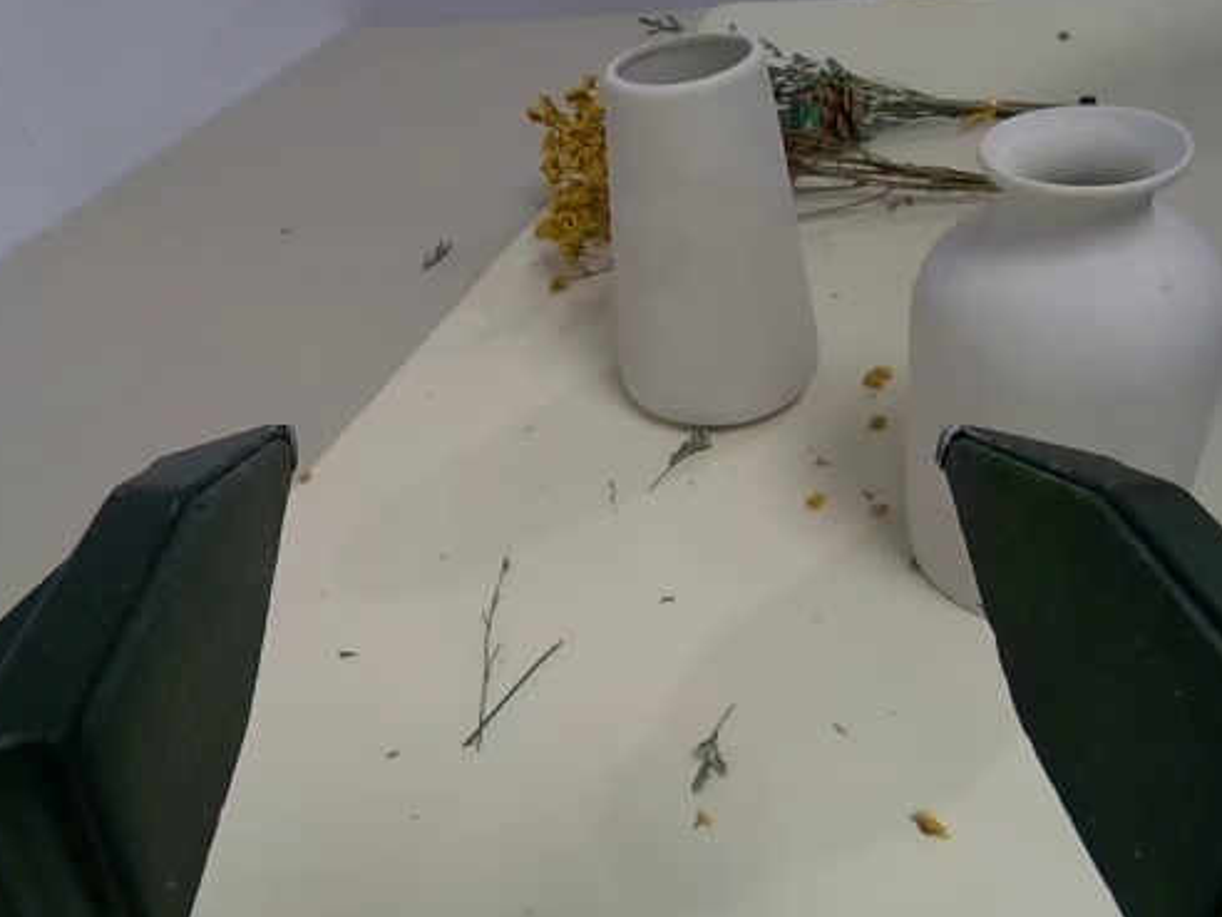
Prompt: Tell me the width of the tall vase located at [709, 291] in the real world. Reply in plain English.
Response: For the tall vase located at [709, 291], the width is 65 millimeters.

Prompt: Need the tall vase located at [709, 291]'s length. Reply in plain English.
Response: A ruler laid along the tall vase located at [709, 291] would read about 143 millimeters.

